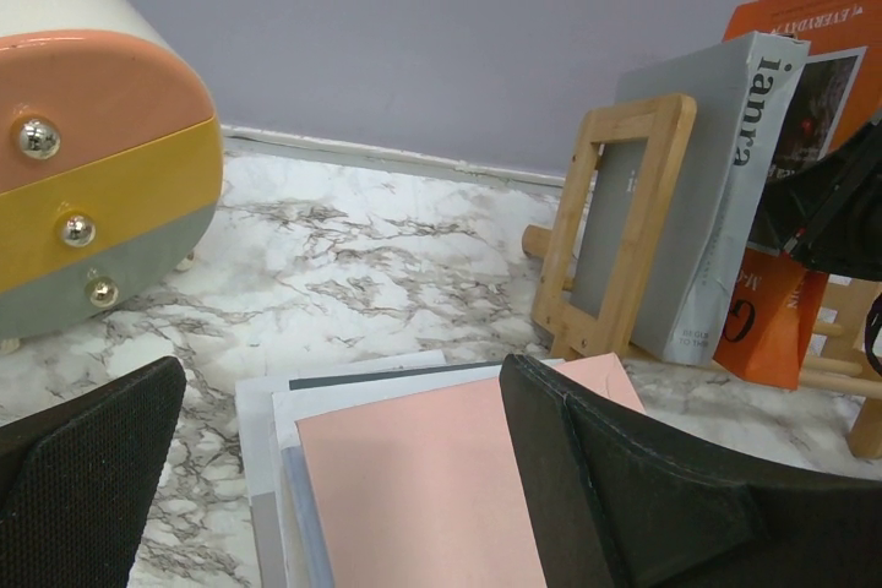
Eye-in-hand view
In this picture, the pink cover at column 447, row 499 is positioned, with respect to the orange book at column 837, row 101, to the left.
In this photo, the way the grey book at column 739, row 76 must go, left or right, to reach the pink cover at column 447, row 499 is left.
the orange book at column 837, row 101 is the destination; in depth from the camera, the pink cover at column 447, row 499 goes farther
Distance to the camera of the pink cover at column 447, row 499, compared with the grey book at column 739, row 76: closer.
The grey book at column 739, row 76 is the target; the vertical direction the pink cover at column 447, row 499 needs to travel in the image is up.
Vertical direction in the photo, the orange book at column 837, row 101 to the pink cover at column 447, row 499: down.
